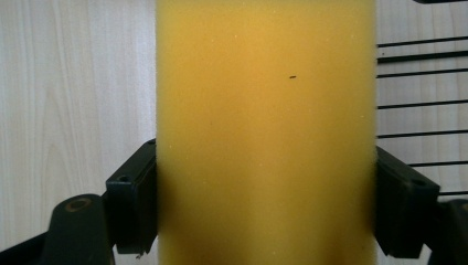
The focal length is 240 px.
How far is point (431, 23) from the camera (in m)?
0.171
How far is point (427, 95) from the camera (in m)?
0.171
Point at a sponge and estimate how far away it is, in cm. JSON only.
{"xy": [265, 127], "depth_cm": 6.1}
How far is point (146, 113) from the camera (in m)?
0.182
